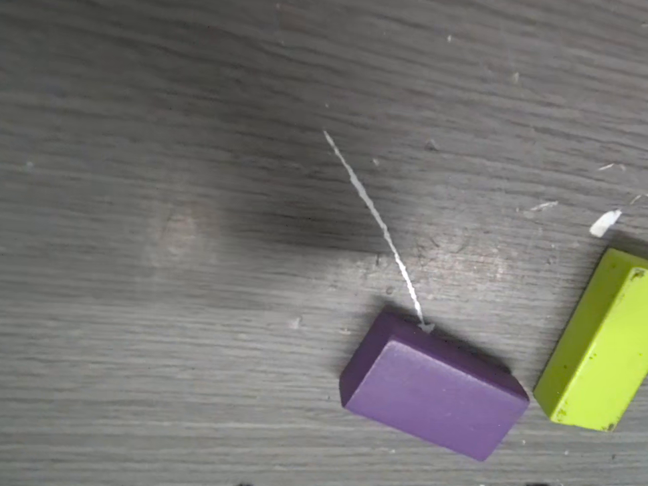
closer one (pixel (x=159, y=484), pixel (x=455, y=372)) = Pixel (x=455, y=372).
sensor-to-pixel (x=103, y=220) distance = 130 mm.
pixel (x=447, y=420) z-depth = 145 mm.
pixel (x=442, y=290) distance to camera = 145 mm.
camera proximity pixel (x=39, y=76) vs pixel (x=295, y=275) = Pixel (x=39, y=76).
range pixel (x=455, y=372) to pixel (x=442, y=290) = 25 mm.
estimated 3D distance, pixel (x=159, y=484) to pixel (x=295, y=275) = 89 mm.
